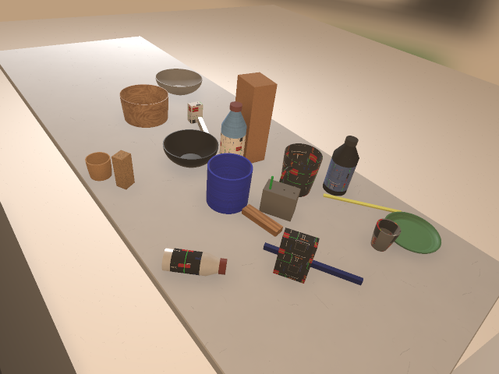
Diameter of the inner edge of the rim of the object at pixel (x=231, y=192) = 95 mm
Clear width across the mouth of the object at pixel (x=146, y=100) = 141 mm
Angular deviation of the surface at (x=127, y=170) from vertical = 1 deg
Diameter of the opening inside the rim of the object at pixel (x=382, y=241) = 45 mm
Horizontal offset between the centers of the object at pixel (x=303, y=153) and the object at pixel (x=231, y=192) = 190 mm
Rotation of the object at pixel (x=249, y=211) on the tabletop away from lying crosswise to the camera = 41 deg
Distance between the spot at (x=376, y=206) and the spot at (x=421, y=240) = 129 mm
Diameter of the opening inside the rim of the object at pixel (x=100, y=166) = 51 mm
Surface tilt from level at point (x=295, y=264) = 90 deg
